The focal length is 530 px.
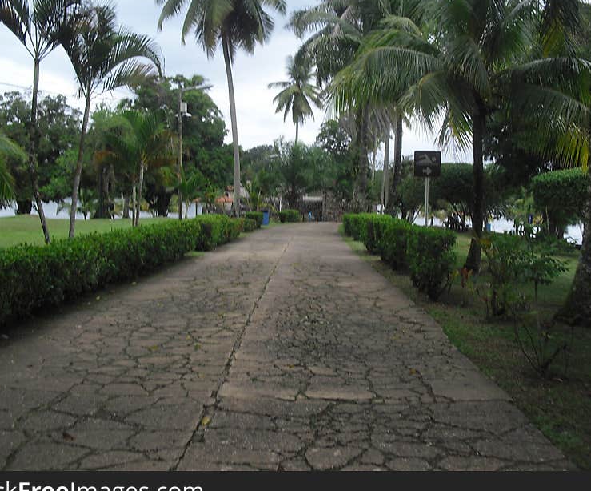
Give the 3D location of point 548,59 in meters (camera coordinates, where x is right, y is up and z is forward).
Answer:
(4.15, 3.05, 8.63)

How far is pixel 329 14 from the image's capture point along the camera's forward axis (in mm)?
19737

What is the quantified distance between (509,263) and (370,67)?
4.76m

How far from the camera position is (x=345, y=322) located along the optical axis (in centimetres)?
636

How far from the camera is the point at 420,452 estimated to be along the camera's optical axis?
3010 millimetres

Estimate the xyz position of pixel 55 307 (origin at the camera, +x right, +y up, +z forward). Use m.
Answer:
(-2.94, -0.75, 6.55)

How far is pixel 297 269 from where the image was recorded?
10989 millimetres

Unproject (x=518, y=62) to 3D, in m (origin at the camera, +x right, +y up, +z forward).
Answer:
(4.24, 3.48, 10.01)

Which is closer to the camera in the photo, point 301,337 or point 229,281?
point 301,337

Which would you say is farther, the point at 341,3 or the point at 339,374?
the point at 341,3

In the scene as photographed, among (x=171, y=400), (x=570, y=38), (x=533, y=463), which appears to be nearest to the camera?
(x=533, y=463)

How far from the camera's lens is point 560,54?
881 cm

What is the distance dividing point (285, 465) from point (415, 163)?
970 cm

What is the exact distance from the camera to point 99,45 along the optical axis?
9051 millimetres

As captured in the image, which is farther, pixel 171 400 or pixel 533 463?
pixel 171 400

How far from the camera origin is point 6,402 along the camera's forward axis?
3641mm

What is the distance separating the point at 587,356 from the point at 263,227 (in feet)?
83.6

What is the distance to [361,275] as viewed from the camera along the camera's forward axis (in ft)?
33.7

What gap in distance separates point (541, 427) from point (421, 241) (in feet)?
15.4

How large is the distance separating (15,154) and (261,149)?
6644 centimetres

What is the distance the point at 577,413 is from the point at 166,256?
8.59 metres

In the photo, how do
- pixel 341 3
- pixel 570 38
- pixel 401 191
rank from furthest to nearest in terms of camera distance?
pixel 401 191 → pixel 341 3 → pixel 570 38

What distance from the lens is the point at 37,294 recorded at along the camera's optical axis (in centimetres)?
586
